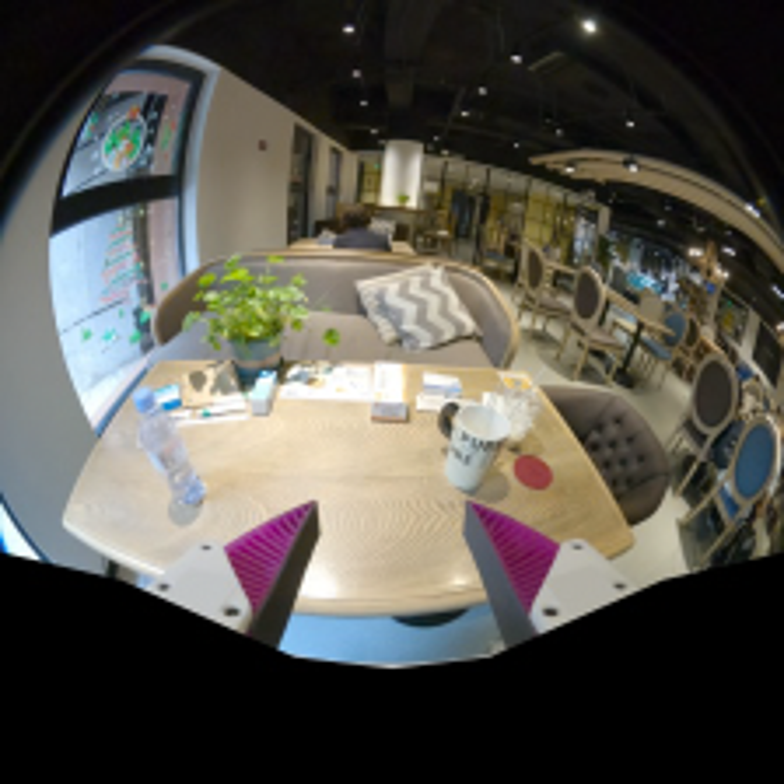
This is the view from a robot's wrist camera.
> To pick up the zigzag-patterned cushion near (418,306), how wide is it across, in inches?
18.1 inches
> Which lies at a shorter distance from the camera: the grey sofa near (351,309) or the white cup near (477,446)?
the white cup
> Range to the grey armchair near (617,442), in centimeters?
85.5 centimeters
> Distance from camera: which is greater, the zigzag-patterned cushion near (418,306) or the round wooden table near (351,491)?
the zigzag-patterned cushion
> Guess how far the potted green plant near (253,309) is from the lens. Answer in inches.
23.5 inches
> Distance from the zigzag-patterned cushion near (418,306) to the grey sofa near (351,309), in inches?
16.7 inches
